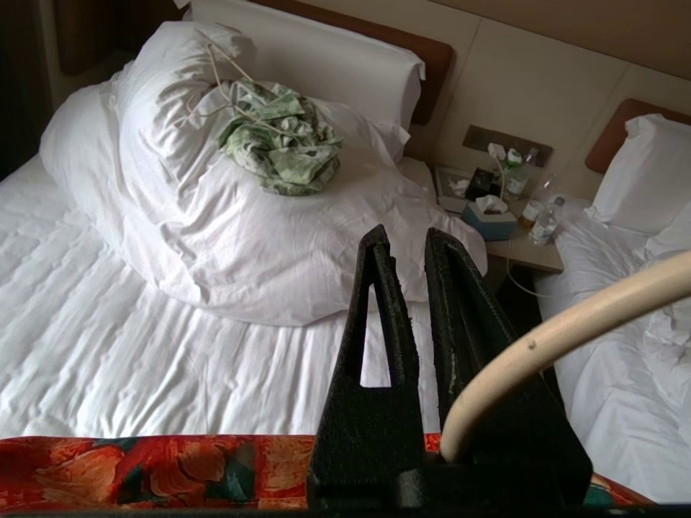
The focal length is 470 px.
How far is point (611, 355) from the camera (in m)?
1.281
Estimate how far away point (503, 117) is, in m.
1.718
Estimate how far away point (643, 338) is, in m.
1.300
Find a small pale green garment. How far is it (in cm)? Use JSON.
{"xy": [291, 157], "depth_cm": 96.0}
